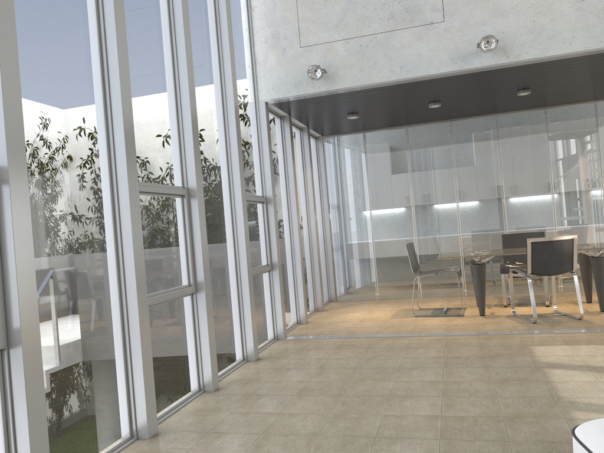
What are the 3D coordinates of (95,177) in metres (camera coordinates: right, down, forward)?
(-1.23, -0.29, 3.12)

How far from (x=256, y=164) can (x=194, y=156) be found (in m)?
1.70

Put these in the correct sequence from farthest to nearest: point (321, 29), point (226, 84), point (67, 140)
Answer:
point (321, 29) → point (226, 84) → point (67, 140)

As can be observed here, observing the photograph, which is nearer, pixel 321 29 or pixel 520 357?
pixel 520 357

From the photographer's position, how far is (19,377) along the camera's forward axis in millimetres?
2366

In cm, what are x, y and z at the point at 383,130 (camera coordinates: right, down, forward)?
(129, -151, 826)

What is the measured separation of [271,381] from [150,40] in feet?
9.18

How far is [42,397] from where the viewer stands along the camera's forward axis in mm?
2449

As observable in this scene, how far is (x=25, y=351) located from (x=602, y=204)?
24.8 feet

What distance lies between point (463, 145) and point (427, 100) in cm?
168

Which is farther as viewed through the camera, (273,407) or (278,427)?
(273,407)

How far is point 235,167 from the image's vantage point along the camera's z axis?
5010 millimetres

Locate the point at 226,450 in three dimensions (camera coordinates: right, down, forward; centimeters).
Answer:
(-43, 127, 297)

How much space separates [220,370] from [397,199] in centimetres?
464

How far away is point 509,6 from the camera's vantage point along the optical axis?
17.0 feet

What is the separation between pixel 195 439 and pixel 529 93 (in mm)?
5596

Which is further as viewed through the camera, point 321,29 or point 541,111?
point 541,111

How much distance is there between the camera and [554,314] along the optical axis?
19.6 ft

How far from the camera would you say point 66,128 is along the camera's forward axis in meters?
2.92

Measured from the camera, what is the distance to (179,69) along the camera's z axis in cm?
415

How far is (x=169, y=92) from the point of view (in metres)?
4.06

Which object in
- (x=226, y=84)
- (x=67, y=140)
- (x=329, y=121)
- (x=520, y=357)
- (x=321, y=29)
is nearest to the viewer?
(x=67, y=140)

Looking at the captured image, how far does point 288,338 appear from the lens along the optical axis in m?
5.86
